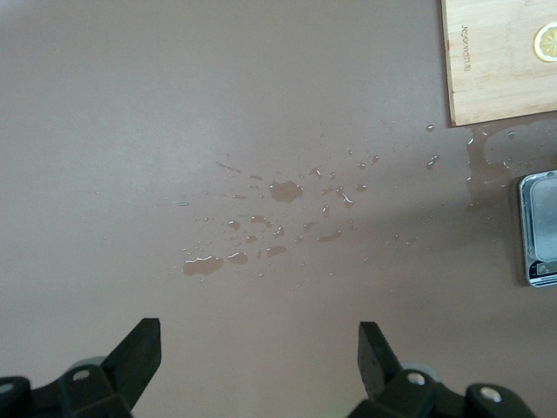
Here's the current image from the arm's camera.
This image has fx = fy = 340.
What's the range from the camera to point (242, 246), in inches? 23.7 inches.
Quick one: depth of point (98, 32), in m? 0.542 meters.
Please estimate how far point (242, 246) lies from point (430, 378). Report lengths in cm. 50.4 centimeters.
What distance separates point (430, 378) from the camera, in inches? 4.4 inches.
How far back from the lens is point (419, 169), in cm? 58.3 centimeters.
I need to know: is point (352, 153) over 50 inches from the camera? Nope.
